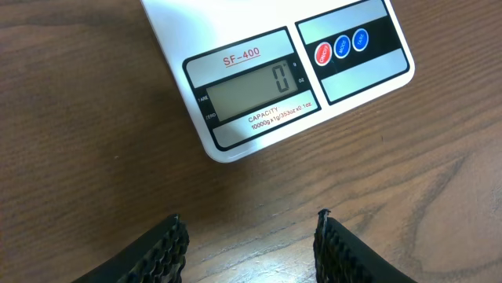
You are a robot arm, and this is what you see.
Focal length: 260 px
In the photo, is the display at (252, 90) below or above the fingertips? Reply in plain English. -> In the photo, the display at (252, 90) is above the fingertips.
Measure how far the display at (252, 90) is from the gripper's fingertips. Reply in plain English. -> I'd put it at 8.3 cm.
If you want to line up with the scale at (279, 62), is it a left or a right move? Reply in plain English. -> It's right for the scale at (279, 62).
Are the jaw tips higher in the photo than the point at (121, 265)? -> Yes.
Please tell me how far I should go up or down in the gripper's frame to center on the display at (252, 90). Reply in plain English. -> The gripper should go 3.4 cm up.
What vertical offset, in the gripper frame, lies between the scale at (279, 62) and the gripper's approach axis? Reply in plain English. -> Roughly 4.8 cm up.
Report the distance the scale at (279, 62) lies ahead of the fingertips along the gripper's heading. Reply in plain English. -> 8.7 cm ahead.
